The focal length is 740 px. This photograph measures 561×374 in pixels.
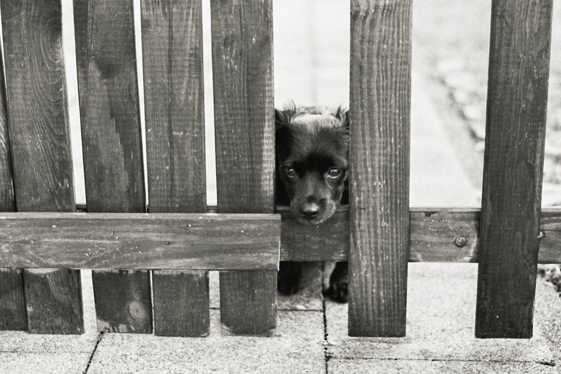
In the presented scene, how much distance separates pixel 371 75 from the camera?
2.46 metres

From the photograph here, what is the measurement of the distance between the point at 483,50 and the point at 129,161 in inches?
245

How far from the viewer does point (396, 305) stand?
8.81 ft

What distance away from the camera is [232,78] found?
248 cm

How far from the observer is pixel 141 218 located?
2.57m

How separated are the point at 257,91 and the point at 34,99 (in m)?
0.77

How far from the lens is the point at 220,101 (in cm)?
252

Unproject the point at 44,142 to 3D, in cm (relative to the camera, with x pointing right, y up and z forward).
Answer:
(-82, 15, 257)

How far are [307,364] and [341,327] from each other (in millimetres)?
332

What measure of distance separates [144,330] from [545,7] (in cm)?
179

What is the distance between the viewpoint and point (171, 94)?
2.51 metres

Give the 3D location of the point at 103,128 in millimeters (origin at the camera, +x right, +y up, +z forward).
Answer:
(-610, 204, 2555)

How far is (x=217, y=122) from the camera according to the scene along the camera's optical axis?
8.31 ft

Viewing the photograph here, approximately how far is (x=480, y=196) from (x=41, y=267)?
2.58 meters

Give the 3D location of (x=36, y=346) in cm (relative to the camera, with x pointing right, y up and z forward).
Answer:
(-89, -58, 269)

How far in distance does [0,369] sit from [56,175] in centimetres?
69

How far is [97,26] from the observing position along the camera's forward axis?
244 cm

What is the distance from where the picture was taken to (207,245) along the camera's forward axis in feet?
8.45
